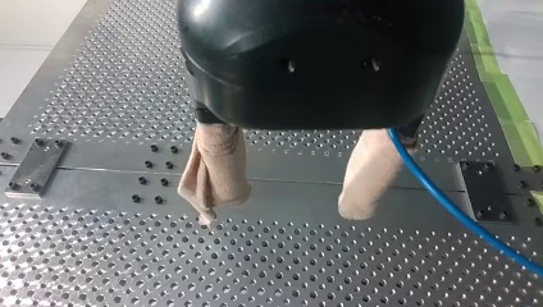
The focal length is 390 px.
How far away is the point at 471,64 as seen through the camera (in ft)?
2.336

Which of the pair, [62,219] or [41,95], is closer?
[62,219]

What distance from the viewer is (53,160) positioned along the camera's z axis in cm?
56.1

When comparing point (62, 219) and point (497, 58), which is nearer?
point (62, 219)

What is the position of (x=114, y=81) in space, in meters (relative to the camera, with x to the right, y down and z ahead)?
(-0.280, -0.146, 0.677)

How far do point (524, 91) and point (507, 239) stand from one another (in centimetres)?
31.3

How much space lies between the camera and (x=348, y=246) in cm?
48.3

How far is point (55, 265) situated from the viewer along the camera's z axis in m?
0.465

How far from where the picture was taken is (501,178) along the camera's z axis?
1.798ft

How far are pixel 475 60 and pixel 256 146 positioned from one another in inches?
17.73

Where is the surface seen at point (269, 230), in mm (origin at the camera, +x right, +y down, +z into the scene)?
(-8, 84, 497)

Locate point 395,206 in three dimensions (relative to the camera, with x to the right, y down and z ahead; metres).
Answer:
(0.159, 0.055, 0.520)

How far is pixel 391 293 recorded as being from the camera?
0.447m

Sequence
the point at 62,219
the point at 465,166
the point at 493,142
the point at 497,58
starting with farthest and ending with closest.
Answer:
the point at 497,58 → the point at 493,142 → the point at 465,166 → the point at 62,219

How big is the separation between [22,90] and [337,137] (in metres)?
0.549

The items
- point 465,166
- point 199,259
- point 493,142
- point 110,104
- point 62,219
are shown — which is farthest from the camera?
point 110,104

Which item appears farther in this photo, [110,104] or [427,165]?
[110,104]

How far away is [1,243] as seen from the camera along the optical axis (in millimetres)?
481

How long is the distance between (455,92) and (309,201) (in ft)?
1.117

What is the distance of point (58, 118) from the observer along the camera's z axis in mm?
620

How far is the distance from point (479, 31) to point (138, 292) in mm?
775

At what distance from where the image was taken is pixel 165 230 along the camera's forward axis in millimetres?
497

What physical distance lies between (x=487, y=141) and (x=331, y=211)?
279mm
